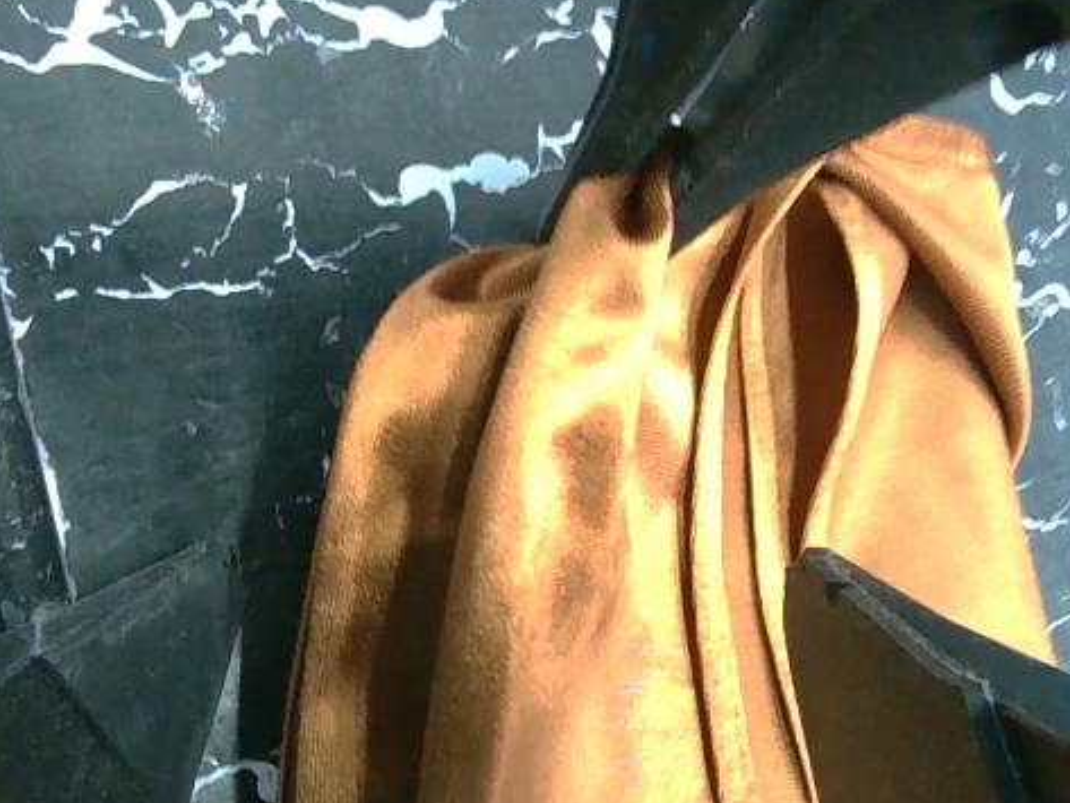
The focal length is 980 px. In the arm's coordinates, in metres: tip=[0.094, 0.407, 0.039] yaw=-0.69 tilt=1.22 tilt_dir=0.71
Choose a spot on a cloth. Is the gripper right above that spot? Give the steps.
Cloth: at (494, 767)
Going straight down, the gripper lands at: (502, 566)
Error right in the picture ≈ -0.007 m
Error up in the picture ≈ -0.029 m
Picture right, in the arm's axes = (cos(yaw), sin(yaw)) = (cos(-0.69), sin(-0.69)) = (0.771, -0.637)
Picture up, in the arm's axes = (-sin(yaw), cos(yaw)) = (0.637, 0.771)
Move = error right * picture right + error up * picture up = -0.007 * (0.771, -0.637) + (-0.029) * (0.637, 0.771) = (-0.024, -0.018) m
Target = tip + move = (0.094, 0.407) + (-0.024, -0.018) = (0.070, 0.389) m
Length of the move = sqrt((-0.024)^2 + (-0.018)^2) = 0.030 m
Lined up (within 0.02 m)? 0.030 >= 0.02, so no
